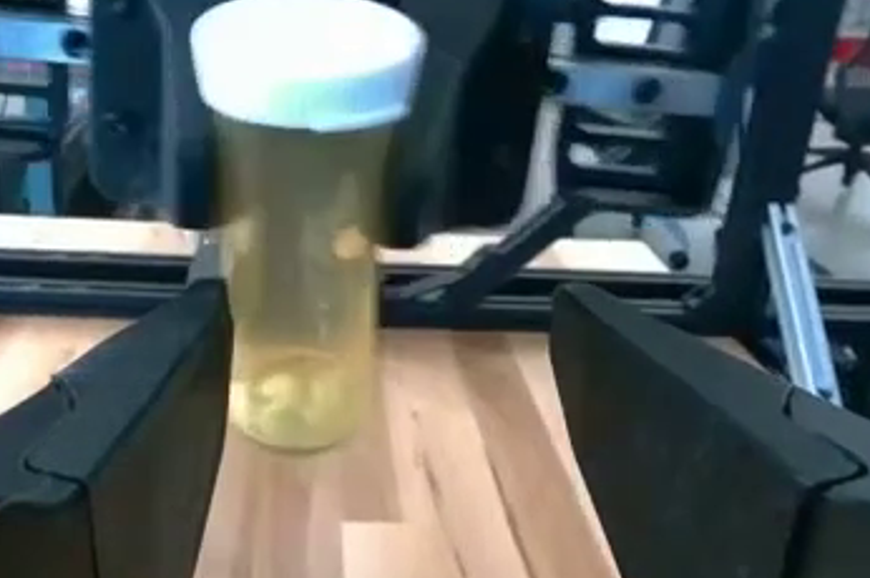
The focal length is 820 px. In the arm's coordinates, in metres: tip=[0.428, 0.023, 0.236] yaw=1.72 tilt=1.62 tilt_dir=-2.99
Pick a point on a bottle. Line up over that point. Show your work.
Bottle: at (297, 234)
Going straight down, the gripper lands: below the picture
Error right in the picture ≈ -0.016 m
Error up in the picture ≈ 0.001 m
Picture right, in the arm's axes = (cos(yaw), sin(yaw)) = (cos(1.72), sin(1.72)) = (-0.149, 0.989)
Picture up, in the arm's axes = (-sin(yaw), cos(yaw)) = (-0.989, -0.149)
Move = error right × picture right + error up × picture up = -0.016 × (-0.149, 0.989) + 0.001 × (-0.989, -0.149) = (0.001, -0.016) m
Goal = tip + move = (0.428, 0.023) + (0.001, -0.016) = (0.429, 0.007) m
Length of the move = √(0.001² + (-0.016)²) = 0.016 m
Lined up already (within 0.02 m)? 0.016 < 0.02, so yes
